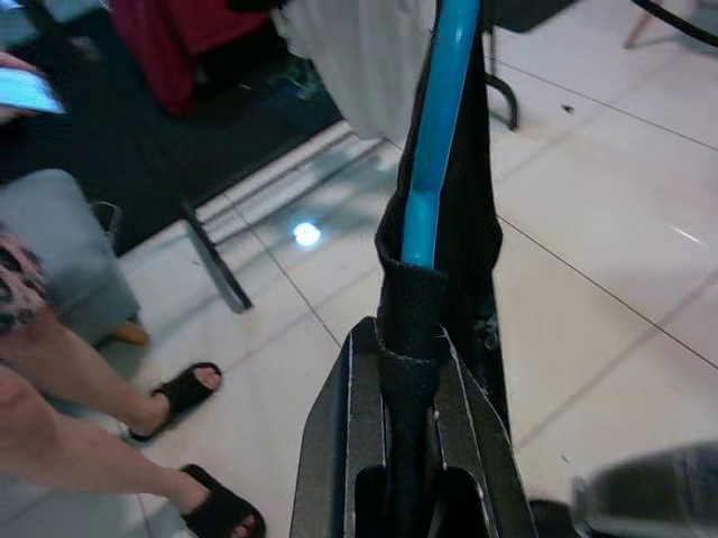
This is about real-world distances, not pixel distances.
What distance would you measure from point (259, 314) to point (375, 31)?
2.452ft

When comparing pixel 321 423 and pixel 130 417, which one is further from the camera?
pixel 130 417

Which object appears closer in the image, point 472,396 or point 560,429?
point 472,396

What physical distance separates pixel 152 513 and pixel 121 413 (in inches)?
8.44

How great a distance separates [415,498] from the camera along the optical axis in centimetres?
7.5

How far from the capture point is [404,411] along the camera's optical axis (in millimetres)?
77

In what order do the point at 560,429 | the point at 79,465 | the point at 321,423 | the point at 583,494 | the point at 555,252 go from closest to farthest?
the point at 321,423
the point at 583,494
the point at 79,465
the point at 560,429
the point at 555,252

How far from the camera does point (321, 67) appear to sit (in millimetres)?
1116

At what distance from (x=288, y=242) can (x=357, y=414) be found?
1.31 metres

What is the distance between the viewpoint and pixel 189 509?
2.736 ft

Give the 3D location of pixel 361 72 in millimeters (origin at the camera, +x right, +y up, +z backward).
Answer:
(1, 480, -1116)

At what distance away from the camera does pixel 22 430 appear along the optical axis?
60.1 cm

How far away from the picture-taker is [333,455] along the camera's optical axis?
0.07m

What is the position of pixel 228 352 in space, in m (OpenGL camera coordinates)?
(-0.333, -0.215, -1.134)

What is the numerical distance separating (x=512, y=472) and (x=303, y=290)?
118.9 centimetres

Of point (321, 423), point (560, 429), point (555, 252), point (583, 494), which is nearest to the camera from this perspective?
point (321, 423)

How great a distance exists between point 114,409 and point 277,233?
663 mm

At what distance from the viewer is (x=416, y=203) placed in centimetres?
8.2

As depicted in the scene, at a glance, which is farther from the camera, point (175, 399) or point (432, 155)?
point (175, 399)

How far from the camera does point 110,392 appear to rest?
0.91 m

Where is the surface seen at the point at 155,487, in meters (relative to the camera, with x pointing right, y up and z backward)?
(-0.363, -0.388, -0.793)

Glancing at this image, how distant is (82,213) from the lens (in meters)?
1.09

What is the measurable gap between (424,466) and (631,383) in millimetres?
1000
